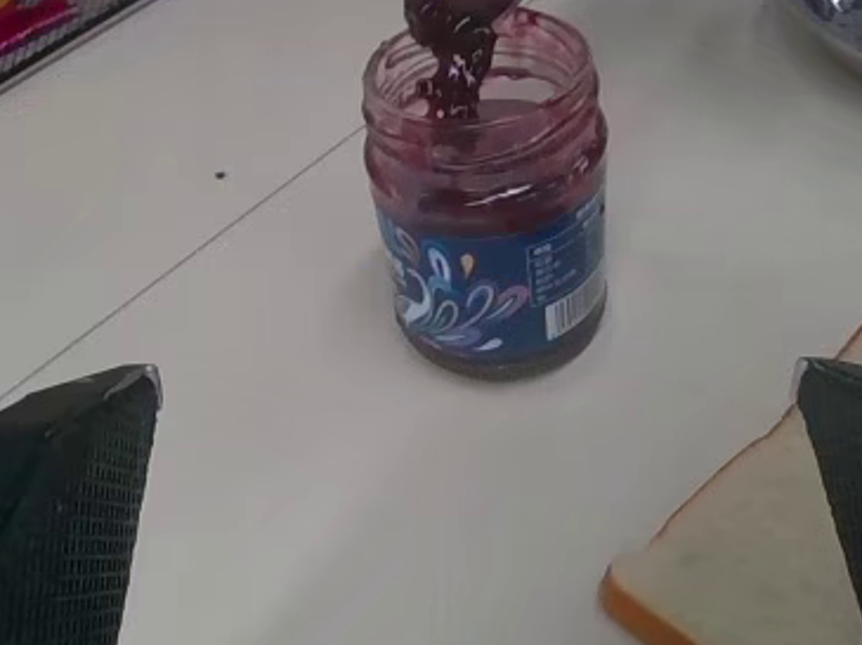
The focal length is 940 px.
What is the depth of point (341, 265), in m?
0.30
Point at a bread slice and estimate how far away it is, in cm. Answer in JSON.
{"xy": [742, 596], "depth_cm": 19.6}
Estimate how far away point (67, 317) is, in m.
0.30
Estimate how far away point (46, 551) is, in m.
0.07
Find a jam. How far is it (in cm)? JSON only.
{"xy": [485, 154], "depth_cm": 20.6}
